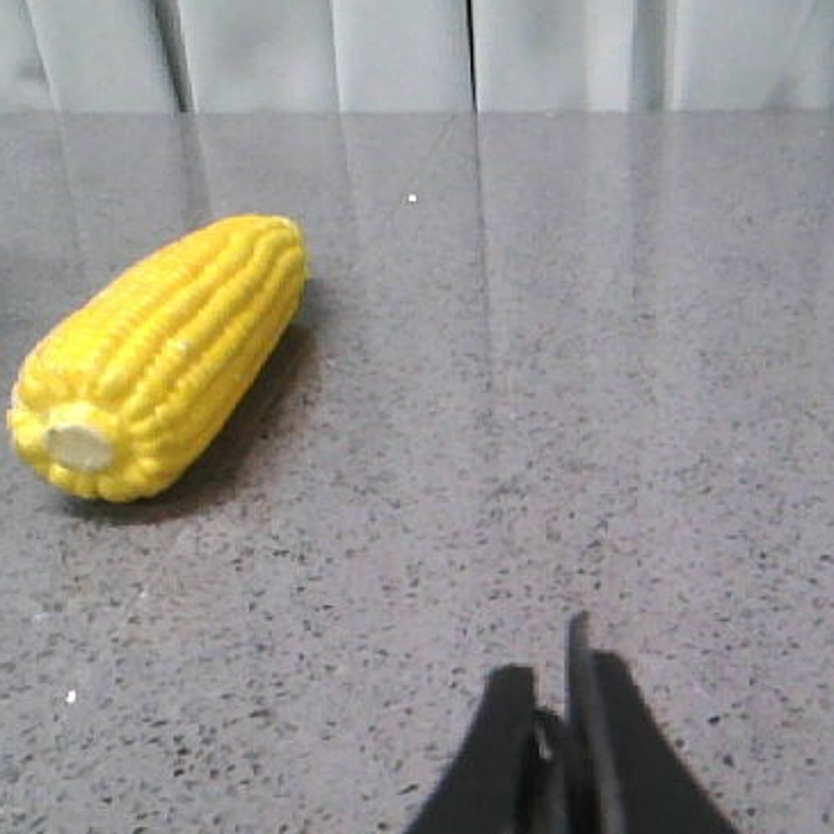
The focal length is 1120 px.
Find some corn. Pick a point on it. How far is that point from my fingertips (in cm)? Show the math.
Where the fingertips would meet: at (568, 748), depth: about 11.7 cm
Corn: at (138, 380), depth: about 28.9 cm
Forward = object depth - fingertip depth = 28.9 - 11.7 = 17.2 cm
Right of the fingertips: about -10.6 cm
Down from the fingertips: about -4.7 cm
Straight-line distance = sqrt(forward^2 + right^2 + down^2) = sqrt(17.2^2 + (-10.6)^2 + (-4.7)^2) = 20.7 cm
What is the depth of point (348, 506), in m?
0.307
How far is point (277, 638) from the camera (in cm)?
25.9
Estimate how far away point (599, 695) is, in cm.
10.3
